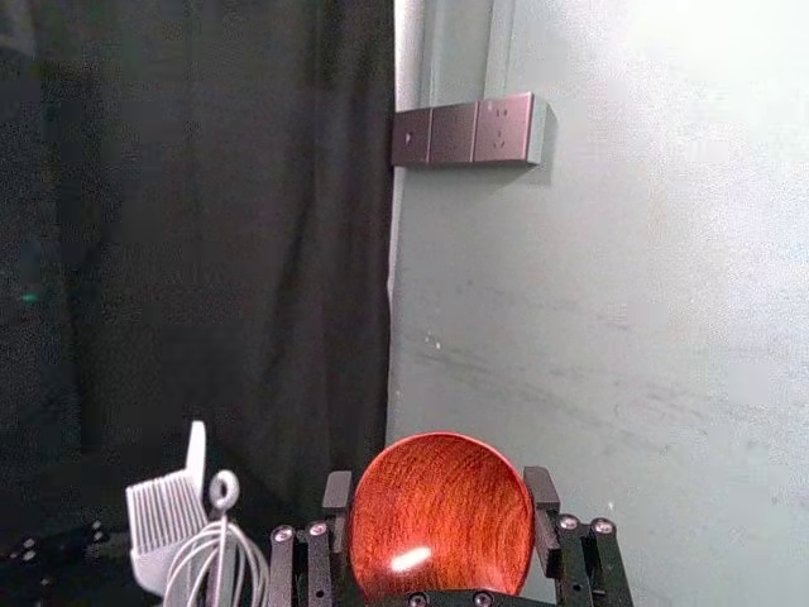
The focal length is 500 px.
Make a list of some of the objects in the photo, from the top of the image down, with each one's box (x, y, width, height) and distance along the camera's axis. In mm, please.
1. black curtain: [35, 0, 358, 520], 748 mm
2. wall socket panel: [392, 92, 155, 75], 675 mm
3. white slotted spatula: [126, 421, 81, 176], 239 mm

